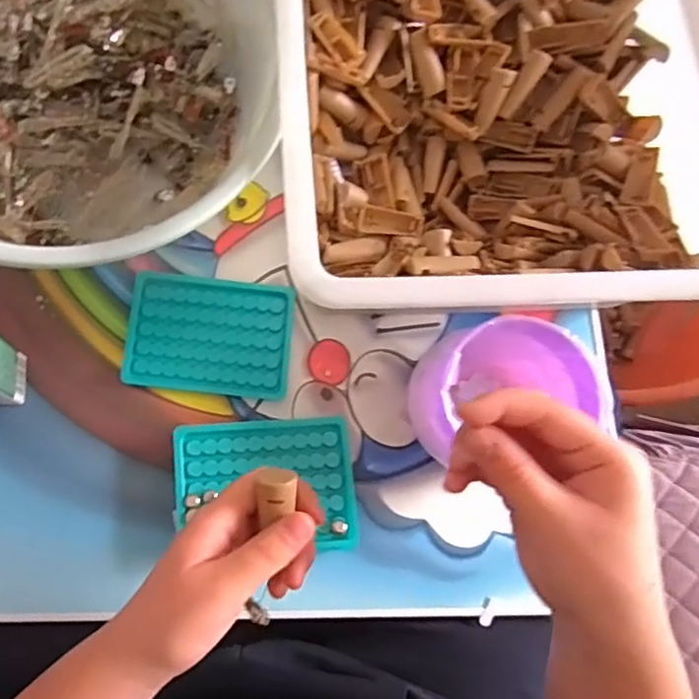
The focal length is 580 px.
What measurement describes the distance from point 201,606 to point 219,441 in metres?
0.167

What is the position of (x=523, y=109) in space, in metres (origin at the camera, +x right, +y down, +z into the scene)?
(0.132, -0.192, 0.512)

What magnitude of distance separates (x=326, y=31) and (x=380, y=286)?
22.9 centimetres

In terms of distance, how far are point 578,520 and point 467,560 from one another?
0.200 metres

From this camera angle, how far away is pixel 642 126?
0.517 meters

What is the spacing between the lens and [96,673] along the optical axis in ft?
0.852

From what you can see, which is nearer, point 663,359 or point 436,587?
point 436,587

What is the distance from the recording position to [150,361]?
439 millimetres

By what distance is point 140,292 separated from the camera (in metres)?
0.450

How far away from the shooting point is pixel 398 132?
50.4 centimetres

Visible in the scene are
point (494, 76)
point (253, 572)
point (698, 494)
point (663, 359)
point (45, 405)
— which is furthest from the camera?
point (663, 359)

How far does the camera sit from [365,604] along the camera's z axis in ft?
1.439

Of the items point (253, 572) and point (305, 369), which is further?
point (305, 369)

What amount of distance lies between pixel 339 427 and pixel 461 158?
0.254 meters

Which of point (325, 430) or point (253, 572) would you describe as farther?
point (325, 430)

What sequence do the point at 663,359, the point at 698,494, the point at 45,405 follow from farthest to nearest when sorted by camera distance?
the point at 663,359 → the point at 698,494 → the point at 45,405

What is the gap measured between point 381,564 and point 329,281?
0.221 m

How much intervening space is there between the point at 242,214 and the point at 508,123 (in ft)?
0.751

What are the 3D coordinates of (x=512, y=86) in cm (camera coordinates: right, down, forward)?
(11.9, -20.4, 49.4)

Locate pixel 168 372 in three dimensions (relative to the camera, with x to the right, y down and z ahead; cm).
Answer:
(-14.6, 1.9, 44.1)

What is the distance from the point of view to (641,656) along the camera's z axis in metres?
0.281

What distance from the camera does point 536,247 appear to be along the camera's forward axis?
1.542ft

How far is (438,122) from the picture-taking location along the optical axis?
1.656 ft
